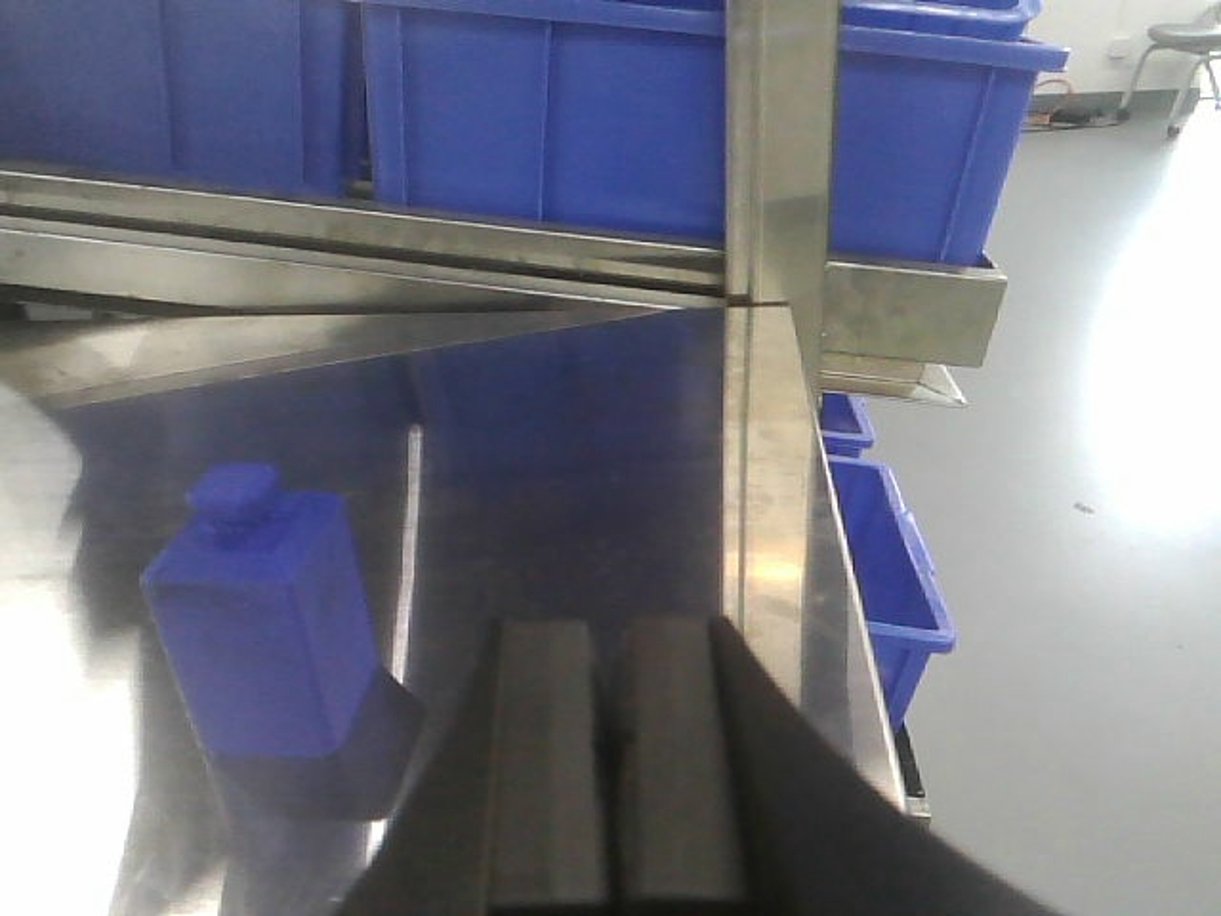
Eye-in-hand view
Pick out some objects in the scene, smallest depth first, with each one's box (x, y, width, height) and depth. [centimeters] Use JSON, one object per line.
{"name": "blue plastic bottle", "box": [141, 464, 239, 294], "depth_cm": 27.8}
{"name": "blue plastic bin", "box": [362, 0, 704, 265], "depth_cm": 67.5}
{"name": "blue plastic bin", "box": [0, 0, 357, 195], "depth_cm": 72.2}
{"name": "blue plastic bin", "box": [830, 458, 126, 269], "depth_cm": 104.6}

